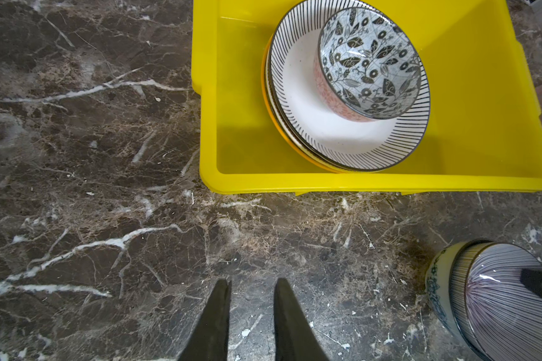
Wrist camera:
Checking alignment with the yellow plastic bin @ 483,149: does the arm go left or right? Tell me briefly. right
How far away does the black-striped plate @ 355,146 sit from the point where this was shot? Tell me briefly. It's about 251 mm away.
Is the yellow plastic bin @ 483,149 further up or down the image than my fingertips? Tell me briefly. In the image, the yellow plastic bin @ 483,149 appears further up.
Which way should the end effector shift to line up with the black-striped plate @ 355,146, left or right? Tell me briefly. I'm going with right.
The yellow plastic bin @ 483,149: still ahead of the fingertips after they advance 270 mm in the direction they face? No.
